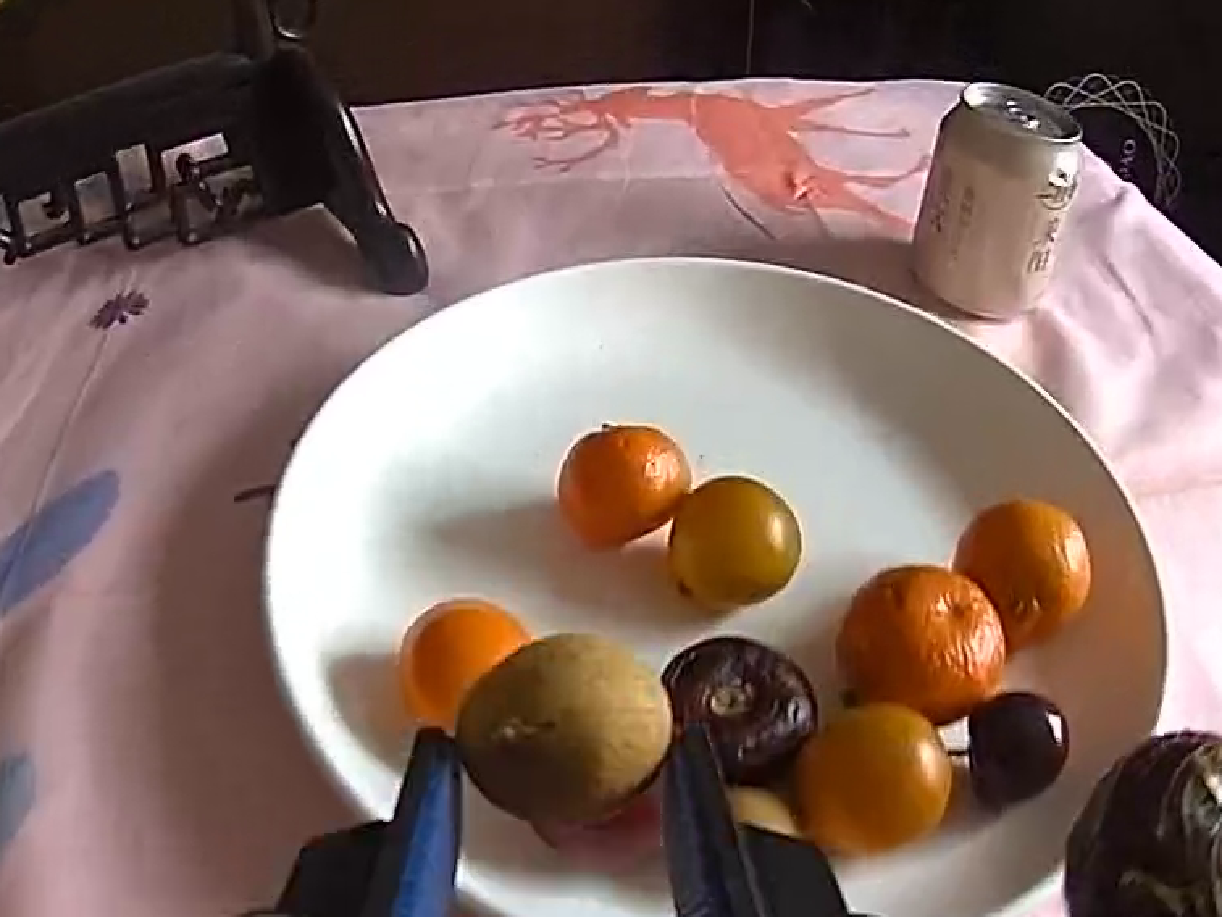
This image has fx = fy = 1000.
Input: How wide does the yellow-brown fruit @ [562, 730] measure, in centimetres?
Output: 2.6
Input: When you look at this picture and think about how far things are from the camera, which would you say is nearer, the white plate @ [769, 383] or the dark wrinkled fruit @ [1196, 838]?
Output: dark wrinkled fruit
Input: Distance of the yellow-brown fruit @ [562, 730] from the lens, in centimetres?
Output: 11.4
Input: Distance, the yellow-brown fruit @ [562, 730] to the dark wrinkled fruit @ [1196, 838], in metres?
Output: 0.083
